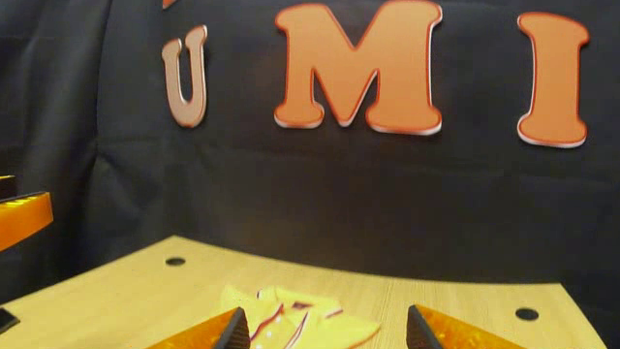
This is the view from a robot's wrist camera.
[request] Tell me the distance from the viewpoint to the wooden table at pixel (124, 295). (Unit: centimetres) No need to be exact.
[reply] about 55 centimetres
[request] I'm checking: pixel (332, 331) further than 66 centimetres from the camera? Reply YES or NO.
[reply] NO
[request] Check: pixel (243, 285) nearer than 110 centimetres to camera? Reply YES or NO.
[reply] YES
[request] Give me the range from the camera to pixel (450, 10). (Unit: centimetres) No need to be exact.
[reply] about 50 centimetres
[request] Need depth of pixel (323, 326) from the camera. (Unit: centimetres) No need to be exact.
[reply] about 49 centimetres
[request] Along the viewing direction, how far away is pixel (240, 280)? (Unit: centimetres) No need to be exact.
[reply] about 68 centimetres
